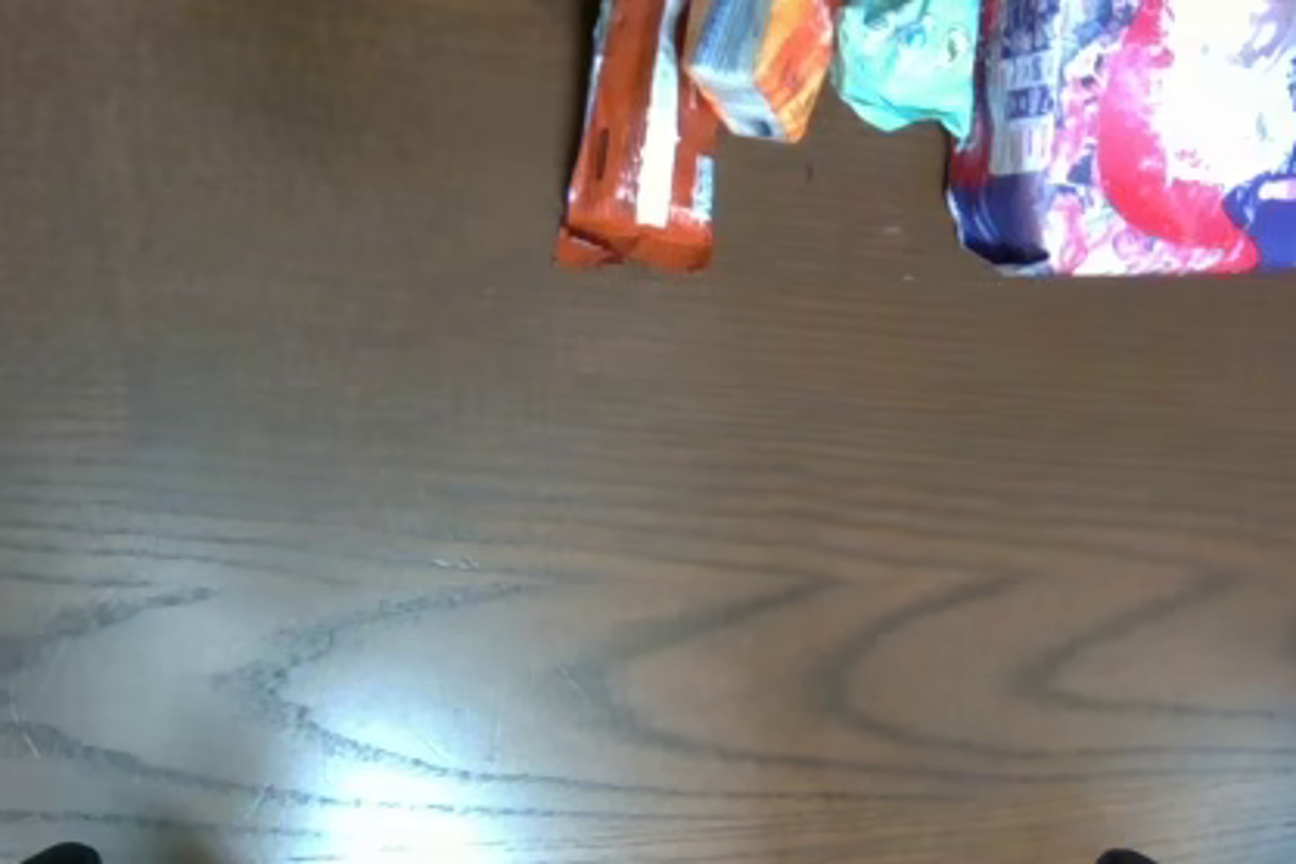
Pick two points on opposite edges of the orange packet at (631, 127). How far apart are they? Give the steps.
True size ~ 4.0 cm
Opposite edges: (585, 125), (715, 131)
Size in pixels = sqrt((715 - 585)**2 + (131 - 125)**2) = 130 px
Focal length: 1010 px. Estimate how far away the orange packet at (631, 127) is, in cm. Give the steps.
Distance = focal length * true size / size in pixels = 1010 * 4.0 / 130 = 31.1 cm
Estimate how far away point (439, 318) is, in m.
0.33
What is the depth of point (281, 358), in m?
0.32
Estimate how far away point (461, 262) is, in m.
0.33
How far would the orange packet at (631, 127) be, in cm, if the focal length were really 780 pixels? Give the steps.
Distance = focal length * true size / size in pixels = 780 * 4.0 / 130 = 24.0 cm
